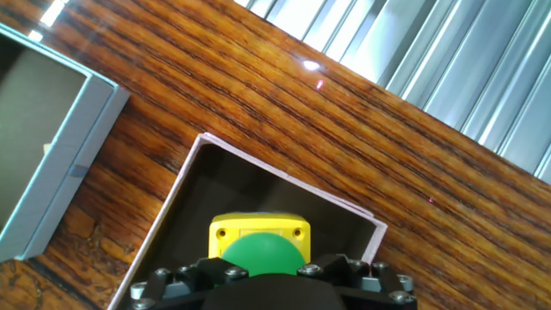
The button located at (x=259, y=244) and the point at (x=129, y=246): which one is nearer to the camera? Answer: The button located at (x=259, y=244), by the look of it.
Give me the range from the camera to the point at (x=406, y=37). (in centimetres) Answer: The depth is 35.7 centimetres.
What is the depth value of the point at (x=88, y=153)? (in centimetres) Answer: Approximately 31.9 centimetres.
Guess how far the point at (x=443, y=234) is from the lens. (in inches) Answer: 13.5 inches.
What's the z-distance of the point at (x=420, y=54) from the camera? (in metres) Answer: Roughly 0.356 metres.
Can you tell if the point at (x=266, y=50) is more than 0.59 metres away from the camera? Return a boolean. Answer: false
